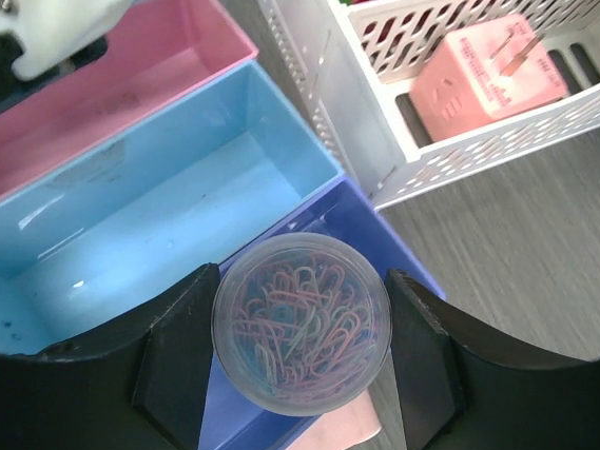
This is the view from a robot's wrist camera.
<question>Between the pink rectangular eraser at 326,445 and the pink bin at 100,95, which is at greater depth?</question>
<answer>It would be the pink bin.</answer>
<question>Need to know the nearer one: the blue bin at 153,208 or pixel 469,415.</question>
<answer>Pixel 469,415 is closer to the camera.</answer>
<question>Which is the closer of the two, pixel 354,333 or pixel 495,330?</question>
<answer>Should be pixel 495,330.</answer>
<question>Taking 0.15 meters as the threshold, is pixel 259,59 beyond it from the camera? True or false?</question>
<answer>true</answer>
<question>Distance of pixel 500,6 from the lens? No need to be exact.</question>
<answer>It's roughly 0.25 meters from the lens.</answer>
